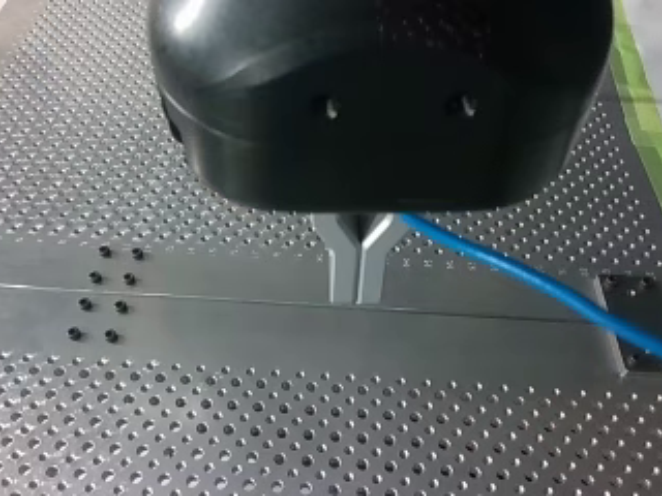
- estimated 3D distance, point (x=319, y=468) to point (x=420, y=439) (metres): 0.079
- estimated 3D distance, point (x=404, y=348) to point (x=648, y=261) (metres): 0.251
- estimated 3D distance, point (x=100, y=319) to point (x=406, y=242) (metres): 0.284
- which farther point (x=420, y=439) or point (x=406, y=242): point (x=406, y=242)
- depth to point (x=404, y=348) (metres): 0.518
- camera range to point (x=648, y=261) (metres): 0.590
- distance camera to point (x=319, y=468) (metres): 0.447
